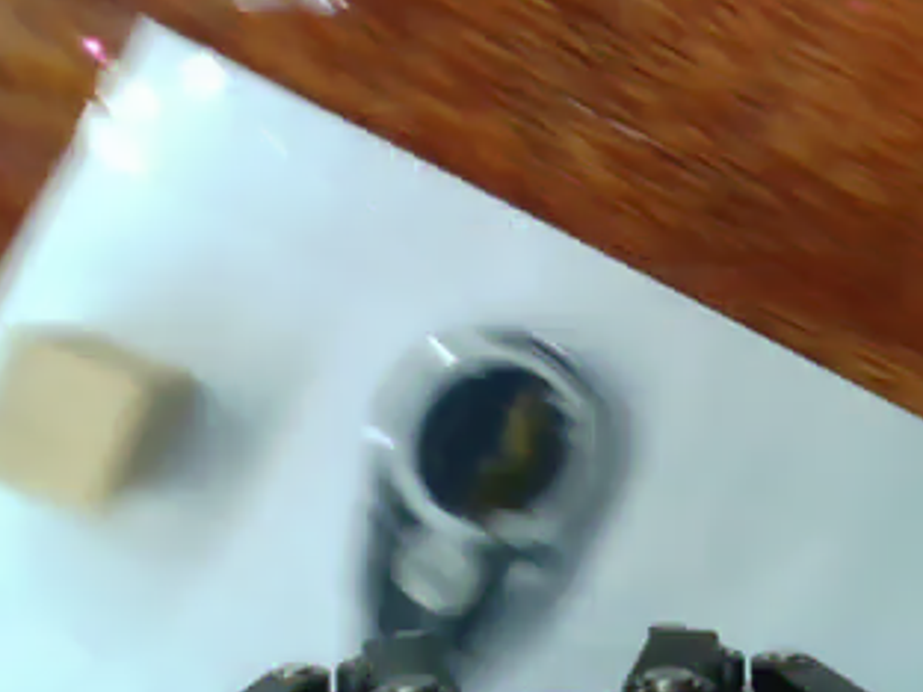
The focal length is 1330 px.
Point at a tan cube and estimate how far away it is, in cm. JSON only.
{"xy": [87, 403], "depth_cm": 29.1}
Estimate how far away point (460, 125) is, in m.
0.308
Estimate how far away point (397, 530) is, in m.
0.309
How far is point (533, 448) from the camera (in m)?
0.307
